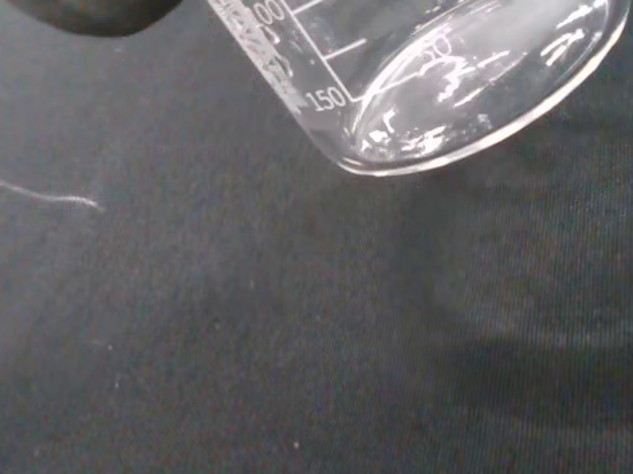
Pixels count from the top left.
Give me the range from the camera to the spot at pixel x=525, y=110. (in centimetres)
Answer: The spot at pixel x=525, y=110 appears at a camera distance of 16.7 centimetres.
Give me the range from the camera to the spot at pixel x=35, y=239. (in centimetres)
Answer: The spot at pixel x=35, y=239 appears at a camera distance of 22.7 centimetres.
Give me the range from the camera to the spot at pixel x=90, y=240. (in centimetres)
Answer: The spot at pixel x=90, y=240 appears at a camera distance of 21.6 centimetres.
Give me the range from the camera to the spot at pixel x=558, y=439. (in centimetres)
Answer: The spot at pixel x=558, y=439 appears at a camera distance of 13.0 centimetres.
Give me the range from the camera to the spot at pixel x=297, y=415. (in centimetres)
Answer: The spot at pixel x=297, y=415 appears at a camera distance of 15.2 centimetres.
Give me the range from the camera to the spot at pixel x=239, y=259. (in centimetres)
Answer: The spot at pixel x=239, y=259 appears at a camera distance of 18.7 centimetres.
